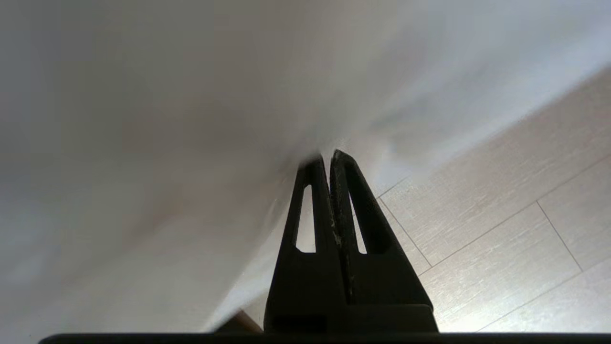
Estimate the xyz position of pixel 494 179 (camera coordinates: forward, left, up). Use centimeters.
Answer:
(63.1, -38.7, -1.1)

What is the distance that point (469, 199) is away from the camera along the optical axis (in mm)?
643

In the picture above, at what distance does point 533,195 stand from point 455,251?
7.95 inches

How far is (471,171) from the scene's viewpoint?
62.2cm

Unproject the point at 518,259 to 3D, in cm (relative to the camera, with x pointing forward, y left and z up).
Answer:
(70.4, -48.8, -19.6)

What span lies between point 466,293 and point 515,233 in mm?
177

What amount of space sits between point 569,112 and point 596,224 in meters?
0.29

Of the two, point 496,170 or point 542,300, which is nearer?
point 496,170

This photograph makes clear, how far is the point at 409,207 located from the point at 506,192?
0.684 ft

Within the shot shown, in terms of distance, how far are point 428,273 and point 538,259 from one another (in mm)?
263

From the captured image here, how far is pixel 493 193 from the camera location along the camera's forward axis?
0.64 metres

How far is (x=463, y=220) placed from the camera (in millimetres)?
659

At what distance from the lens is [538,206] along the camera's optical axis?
65.9 cm

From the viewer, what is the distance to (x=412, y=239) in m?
0.66

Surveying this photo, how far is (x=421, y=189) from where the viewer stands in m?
0.63

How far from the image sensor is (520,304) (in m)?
0.75

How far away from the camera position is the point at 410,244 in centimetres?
66.6

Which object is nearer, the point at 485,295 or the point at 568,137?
the point at 568,137

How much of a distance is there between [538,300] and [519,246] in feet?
0.59

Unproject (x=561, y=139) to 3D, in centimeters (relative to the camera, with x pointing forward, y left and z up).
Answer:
(61.1, -51.0, 7.1)

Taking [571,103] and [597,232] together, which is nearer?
[571,103]
